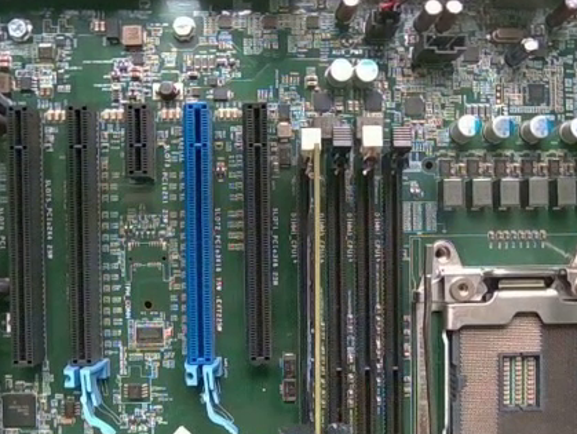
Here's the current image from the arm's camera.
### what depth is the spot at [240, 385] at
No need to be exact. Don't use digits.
Eight inches

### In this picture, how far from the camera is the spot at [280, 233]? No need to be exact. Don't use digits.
Eight inches

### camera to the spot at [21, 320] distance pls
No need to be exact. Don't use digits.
Seven inches

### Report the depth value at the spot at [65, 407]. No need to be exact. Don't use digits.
Eight inches

